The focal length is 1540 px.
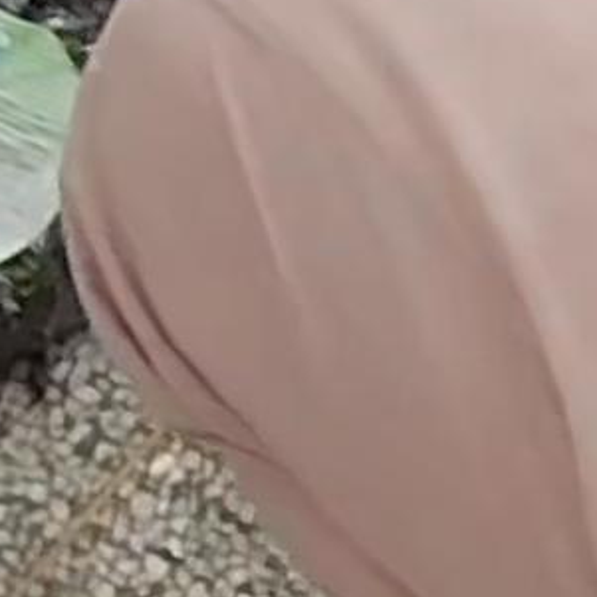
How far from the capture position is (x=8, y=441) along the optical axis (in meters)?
0.81

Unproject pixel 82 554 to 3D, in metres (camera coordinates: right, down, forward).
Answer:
(-0.105, 0.125, 0.781)

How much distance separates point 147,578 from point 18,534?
7.1cm

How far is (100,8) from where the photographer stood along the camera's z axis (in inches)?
35.54

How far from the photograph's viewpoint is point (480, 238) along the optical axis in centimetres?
32.9

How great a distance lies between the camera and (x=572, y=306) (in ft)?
1.06

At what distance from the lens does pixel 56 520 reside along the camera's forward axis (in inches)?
31.09

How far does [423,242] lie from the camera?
333mm

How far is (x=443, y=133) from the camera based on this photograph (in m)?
0.33

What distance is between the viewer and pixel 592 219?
32.7cm

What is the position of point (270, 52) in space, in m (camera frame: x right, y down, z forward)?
(-0.006, -0.055, 0.344)

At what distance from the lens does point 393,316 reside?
34.0 cm

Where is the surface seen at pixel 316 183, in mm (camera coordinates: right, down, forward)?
(4, -26, 341)
